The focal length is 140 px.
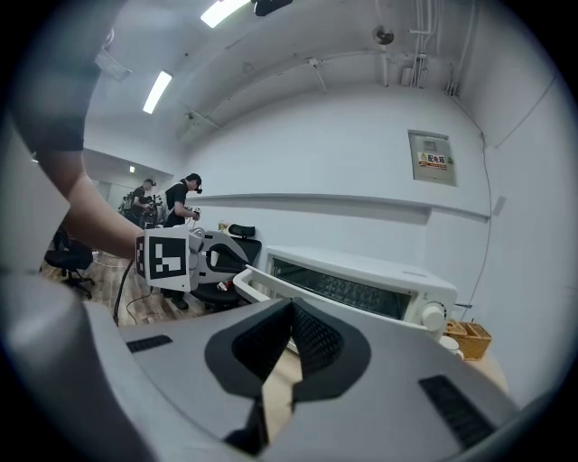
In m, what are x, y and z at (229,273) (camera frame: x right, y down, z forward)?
(-0.122, 0.084, 0.248)

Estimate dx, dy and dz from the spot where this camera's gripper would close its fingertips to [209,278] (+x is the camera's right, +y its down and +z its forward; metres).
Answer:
(-0.141, 0.031, 0.107)

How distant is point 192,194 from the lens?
252.0 centimetres

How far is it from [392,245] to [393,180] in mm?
575

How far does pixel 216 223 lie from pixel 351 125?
2.385m

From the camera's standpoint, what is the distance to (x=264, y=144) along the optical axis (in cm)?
166.2

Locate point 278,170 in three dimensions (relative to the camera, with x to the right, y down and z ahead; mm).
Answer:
(-158, -712, 1525)

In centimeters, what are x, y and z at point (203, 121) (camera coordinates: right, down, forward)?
(-190.1, -236.7, 214.5)

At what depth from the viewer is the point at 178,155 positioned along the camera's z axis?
2819mm

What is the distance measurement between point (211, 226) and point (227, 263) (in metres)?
1.056

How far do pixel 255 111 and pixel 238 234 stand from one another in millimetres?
2082

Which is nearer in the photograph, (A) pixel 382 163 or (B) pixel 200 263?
(B) pixel 200 263

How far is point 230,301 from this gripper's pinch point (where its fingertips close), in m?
1.205

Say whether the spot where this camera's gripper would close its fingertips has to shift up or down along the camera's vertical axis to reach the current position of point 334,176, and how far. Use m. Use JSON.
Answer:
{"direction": "up", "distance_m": 0.578}

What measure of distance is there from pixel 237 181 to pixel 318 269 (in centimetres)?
195.4

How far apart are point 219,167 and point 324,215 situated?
6.583 ft

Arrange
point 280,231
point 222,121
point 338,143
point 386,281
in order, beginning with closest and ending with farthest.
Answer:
1. point 386,281
2. point 338,143
3. point 280,231
4. point 222,121

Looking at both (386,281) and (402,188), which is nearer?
(386,281)

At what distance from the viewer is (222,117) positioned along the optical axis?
203.5 centimetres

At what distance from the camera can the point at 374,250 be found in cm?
113.6

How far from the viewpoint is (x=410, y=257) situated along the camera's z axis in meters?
0.978

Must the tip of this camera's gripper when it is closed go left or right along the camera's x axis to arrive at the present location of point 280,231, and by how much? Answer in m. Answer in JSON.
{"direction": "left", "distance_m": 0.129}

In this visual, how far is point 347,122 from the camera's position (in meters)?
1.176

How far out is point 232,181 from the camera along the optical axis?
190.6 centimetres

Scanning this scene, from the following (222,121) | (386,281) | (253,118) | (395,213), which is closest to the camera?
(386,281)

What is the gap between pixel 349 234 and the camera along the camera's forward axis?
125.0 cm

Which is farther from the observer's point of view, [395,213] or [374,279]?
[395,213]
